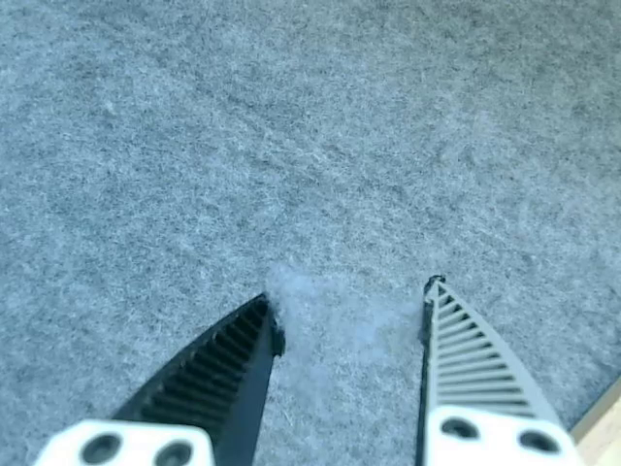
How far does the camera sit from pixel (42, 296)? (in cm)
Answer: around 16.5 cm
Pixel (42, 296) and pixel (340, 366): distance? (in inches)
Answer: around 4.5 in
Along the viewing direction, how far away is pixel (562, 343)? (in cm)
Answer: around 18.1 cm
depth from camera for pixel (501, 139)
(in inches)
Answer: around 7.8 in
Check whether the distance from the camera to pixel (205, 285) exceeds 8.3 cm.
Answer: yes
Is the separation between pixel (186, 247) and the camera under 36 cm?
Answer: yes
